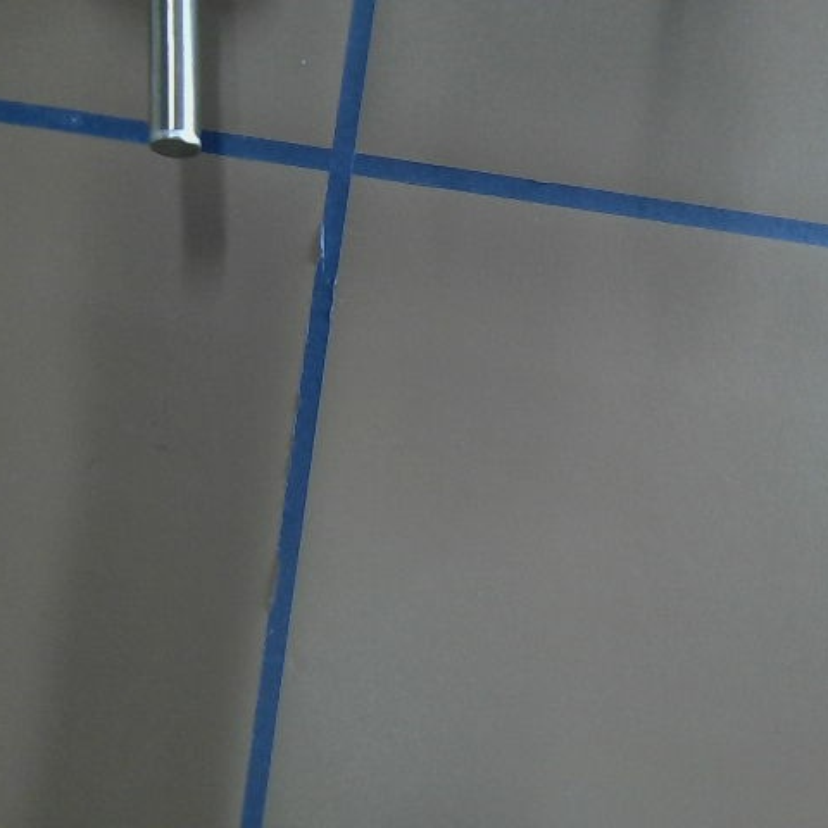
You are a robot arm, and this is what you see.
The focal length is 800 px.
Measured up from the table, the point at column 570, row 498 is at 0.0 cm.
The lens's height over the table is 36.4 cm.
